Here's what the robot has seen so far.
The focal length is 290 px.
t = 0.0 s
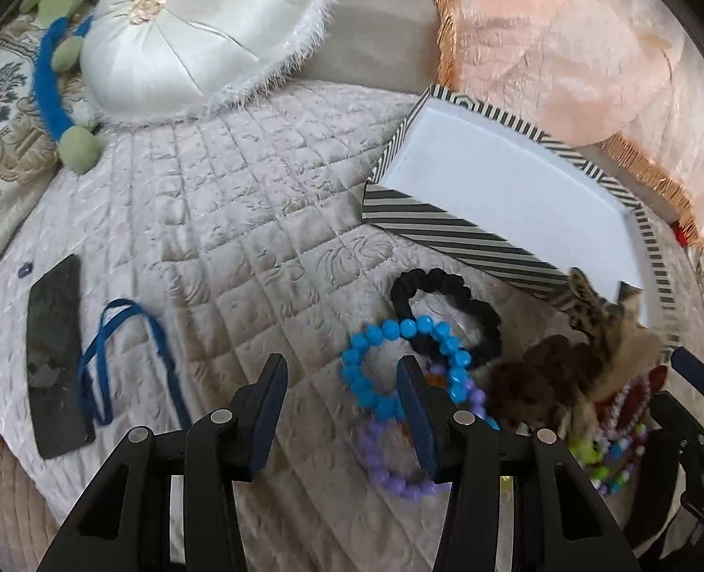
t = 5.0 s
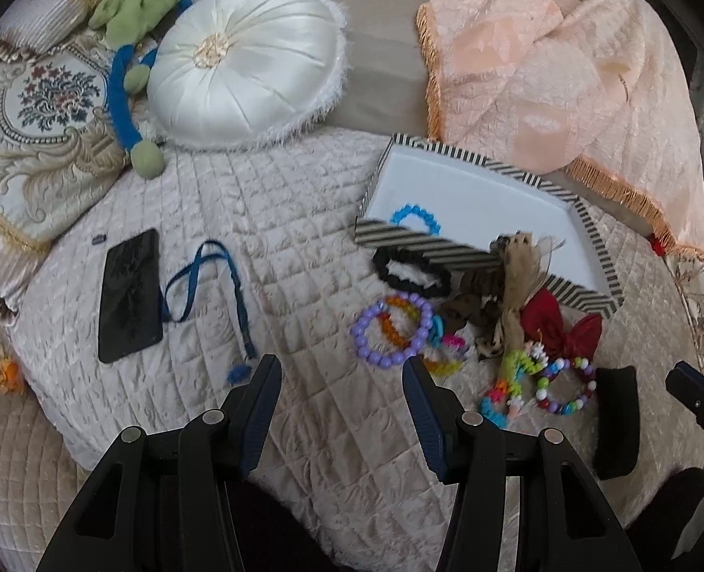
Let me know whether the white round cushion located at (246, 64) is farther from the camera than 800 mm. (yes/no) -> no
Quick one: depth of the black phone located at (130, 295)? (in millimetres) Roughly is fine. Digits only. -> 227
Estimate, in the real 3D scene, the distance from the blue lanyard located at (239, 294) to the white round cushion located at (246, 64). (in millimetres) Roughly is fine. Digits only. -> 376
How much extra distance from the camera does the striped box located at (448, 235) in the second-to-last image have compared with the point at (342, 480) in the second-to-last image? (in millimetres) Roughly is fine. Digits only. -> 57
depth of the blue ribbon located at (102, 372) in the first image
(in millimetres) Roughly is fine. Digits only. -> 100
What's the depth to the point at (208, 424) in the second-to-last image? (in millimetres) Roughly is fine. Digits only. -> 68
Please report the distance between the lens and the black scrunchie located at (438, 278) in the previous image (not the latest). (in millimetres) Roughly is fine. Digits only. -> 169
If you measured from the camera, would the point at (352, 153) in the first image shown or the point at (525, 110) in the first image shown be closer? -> point at (352, 153) in the first image shown
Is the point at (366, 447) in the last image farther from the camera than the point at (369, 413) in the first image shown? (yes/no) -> yes
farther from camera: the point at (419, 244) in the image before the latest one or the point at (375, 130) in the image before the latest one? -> point at (375, 130) in the image before the latest one
